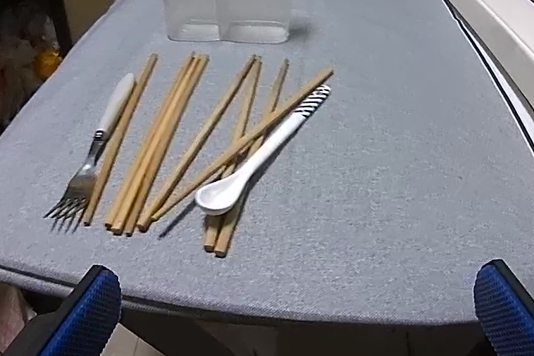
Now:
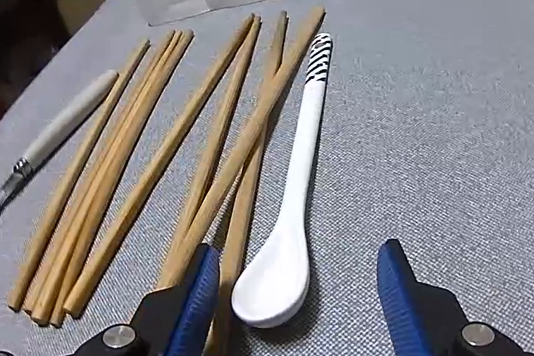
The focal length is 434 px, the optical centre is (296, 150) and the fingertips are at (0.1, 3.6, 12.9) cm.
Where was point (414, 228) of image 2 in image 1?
[341, 209]
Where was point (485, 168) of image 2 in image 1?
[385, 187]
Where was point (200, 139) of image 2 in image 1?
[220, 138]
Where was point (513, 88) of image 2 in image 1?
[416, 146]
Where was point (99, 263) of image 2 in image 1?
[159, 202]
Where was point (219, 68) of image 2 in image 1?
[232, 92]
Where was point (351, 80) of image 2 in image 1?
[320, 121]
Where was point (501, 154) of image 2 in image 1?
[396, 182]
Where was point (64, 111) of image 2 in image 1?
[113, 97]
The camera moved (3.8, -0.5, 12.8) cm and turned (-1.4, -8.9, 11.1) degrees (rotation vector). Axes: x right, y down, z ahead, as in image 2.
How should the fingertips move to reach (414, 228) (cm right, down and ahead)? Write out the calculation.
In image 1: (341, 209)
Lens distortion: small
With the camera's turn undone = (341, 209) rotated by (1.4, 8.9, -11.1) degrees = (420, 183)
Shift in y = 183 − 228 = -45 px
Pixels from centre = 183 − 150 = 33 px
Depth = (focal length × move down − pixels from centre × move ahead) / shift = (434 × (-0.5) − 33 × 12.8) / (-45) = (-217 − 422.4) / (-45) = -639.4 / (-45) = 14.2 cm
Right of the camera ≈ 4.0 cm
Down from the camera ≈ 2.7 cm
Offset = (right, down, depth) − fingertips = (4.0, 2.7, 14.2) − (0.1, 3.6, 12.9) = (3.9, -0.9, 1.3) cm
If I closed now, would that point be between the fingertips? maybe
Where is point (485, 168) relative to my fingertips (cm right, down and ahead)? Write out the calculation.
In image 1: (385, 187)
Lens distortion: too large to triangulate
Estimated depth ≈ 14.8 cm
Right of the camera ≈ 6.9 cm
Down from the camera ≈ 0.7 cm
Offset = (right, down, depth) − fingertips = (6.9, 0.7, 14.8) − (0.1, 3.6, 12.9) = (6.8, -2.9, 1.9) cm
If I closed now, would that point be between the fingertips? no
